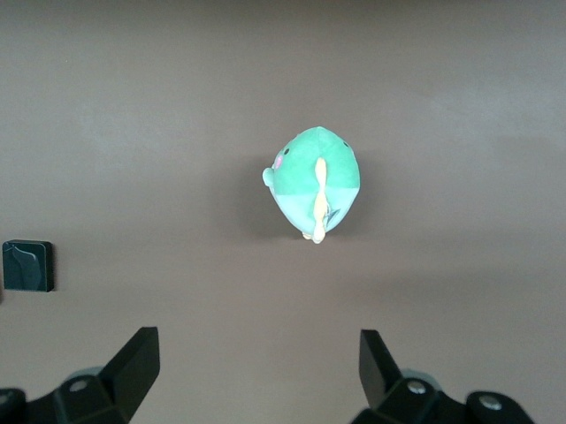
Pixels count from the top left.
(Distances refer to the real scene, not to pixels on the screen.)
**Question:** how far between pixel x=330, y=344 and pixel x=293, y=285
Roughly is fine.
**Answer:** 0.12 m

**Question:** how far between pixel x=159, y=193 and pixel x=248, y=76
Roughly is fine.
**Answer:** 0.23 m

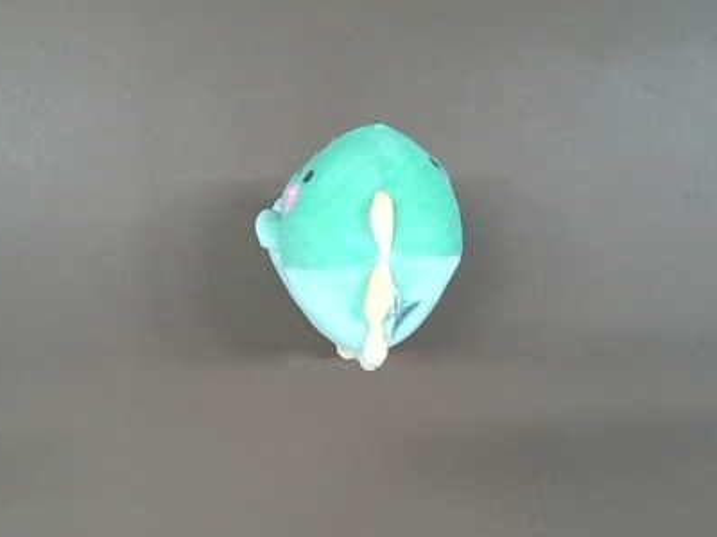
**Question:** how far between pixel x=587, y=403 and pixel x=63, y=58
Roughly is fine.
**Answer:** 0.48 m

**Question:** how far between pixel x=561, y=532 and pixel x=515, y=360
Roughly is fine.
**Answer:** 0.15 m

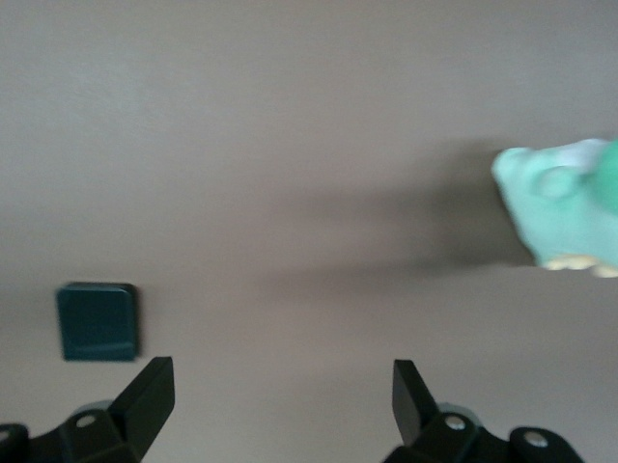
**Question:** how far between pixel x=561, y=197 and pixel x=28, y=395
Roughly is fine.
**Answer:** 0.55 m

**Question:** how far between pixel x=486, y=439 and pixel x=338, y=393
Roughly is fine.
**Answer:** 0.35 m

